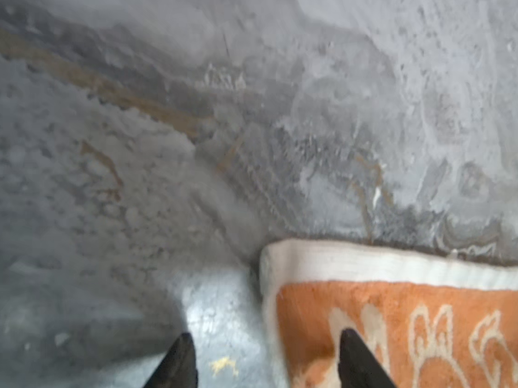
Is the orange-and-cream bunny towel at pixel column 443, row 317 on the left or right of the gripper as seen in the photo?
From what I can see, right.

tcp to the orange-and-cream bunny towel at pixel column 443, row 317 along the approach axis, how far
Approx. 4 centimeters.

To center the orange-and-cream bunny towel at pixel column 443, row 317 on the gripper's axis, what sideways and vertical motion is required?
Go 9 centimeters to the right and 4 centimeters down.

